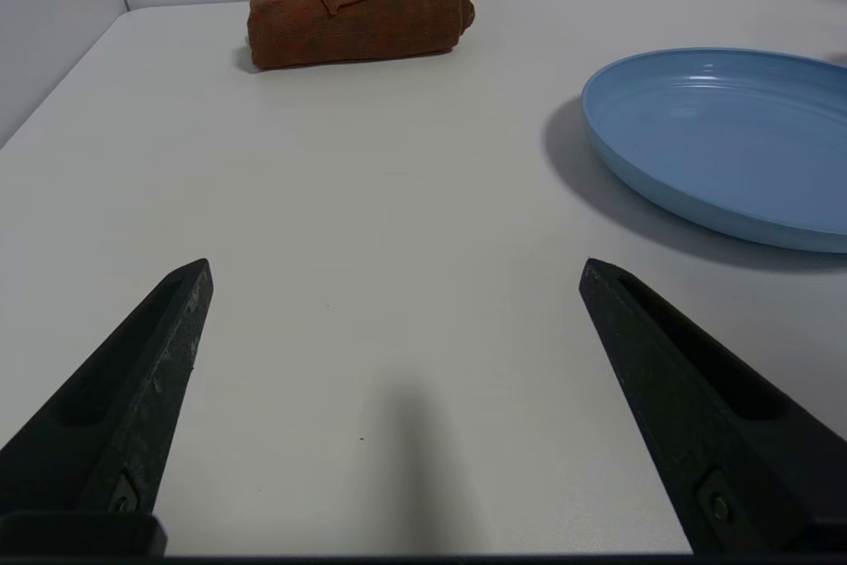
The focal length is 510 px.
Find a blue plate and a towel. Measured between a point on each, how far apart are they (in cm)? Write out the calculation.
Blue plate: pixel (722, 124), depth ≈ 31.8 cm
Towel: pixel (304, 32), depth ≈ 39.1 cm
Gap across the image ≈ 28.8 cm
Depth gap = 39.1 − 31.8 = 7.3 cm
Distance = √(gap across the image² + depth gap²) = √(28.8² + 7.3²) = 29.7 cm
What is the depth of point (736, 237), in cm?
23.6
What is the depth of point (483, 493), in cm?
16.8
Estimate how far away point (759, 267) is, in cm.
23.2
